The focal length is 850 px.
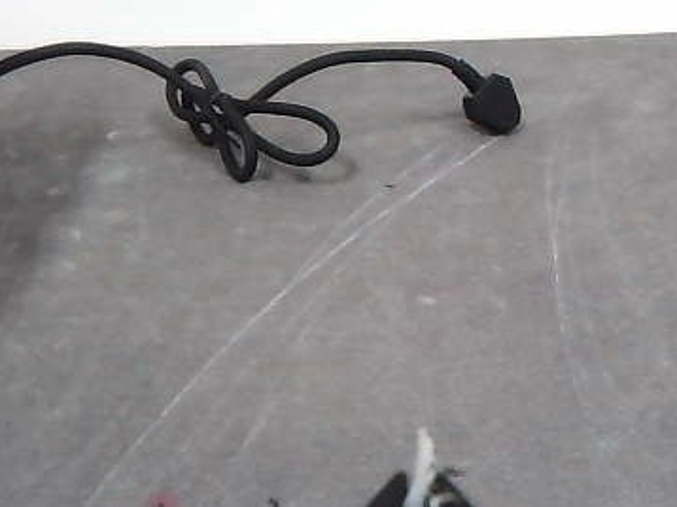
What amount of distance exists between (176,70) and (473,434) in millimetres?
338

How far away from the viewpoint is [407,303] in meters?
0.386

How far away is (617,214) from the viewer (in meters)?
0.453

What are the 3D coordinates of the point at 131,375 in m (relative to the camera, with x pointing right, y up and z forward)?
(-0.082, -0.049, 0.347)

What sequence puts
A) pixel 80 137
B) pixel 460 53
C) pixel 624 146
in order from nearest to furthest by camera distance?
pixel 624 146 → pixel 80 137 → pixel 460 53

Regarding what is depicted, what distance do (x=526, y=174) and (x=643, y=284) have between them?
5.18 inches

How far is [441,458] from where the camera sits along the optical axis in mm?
296

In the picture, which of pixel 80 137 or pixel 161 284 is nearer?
pixel 161 284

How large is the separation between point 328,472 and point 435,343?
87 mm

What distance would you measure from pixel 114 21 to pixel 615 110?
1.336ft

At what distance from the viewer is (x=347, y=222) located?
1.504 feet

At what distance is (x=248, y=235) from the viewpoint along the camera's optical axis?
449 mm

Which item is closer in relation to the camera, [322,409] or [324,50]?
[322,409]

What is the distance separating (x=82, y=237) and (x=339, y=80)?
0.890 feet

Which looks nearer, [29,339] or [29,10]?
[29,339]

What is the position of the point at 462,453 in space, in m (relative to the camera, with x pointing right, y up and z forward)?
(0.044, -0.072, 0.299)

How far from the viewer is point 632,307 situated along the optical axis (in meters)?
0.374

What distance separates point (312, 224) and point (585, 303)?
153 mm

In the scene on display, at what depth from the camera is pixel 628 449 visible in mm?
295

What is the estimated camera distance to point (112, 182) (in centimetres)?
51.1

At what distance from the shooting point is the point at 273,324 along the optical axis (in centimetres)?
37.5

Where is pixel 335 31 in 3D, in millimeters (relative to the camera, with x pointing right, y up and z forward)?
(-1, 184, 732)

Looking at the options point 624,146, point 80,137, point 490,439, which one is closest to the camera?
point 490,439
